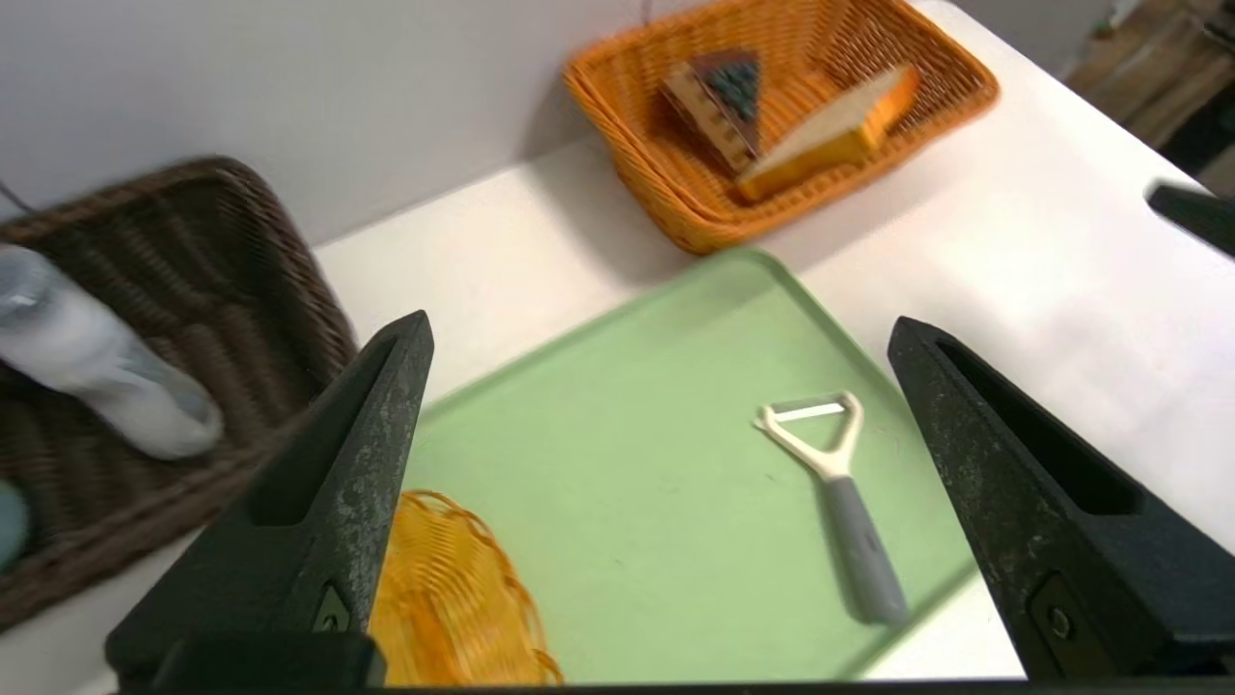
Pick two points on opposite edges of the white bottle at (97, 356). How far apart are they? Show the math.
Actual size ≈ 4.1 cm
Edges: (69, 393), (124, 323)
Apparent size = sqrt((124 - 69)^2 + (393 - 323)^2) = 89 px
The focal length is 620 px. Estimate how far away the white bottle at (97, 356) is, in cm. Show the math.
Depth = focal length * actual size / apparent size = 620 * 4.1 / 89 = 28.6 cm
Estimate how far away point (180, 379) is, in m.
0.340
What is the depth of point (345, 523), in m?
0.079
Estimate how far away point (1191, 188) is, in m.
0.377
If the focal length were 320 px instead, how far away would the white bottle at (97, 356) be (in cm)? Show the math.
Depth = focal length * actual size / apparent size = 320 * 4.1 / 89 = 14.7 cm
